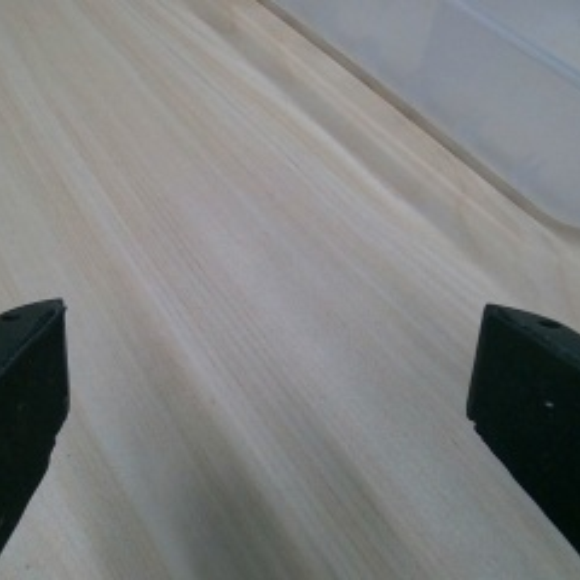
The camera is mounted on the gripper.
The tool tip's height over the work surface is 4.0 centimeters.
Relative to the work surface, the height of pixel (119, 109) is 0.0 centimeters.
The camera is 14.0 centimeters above the work surface.
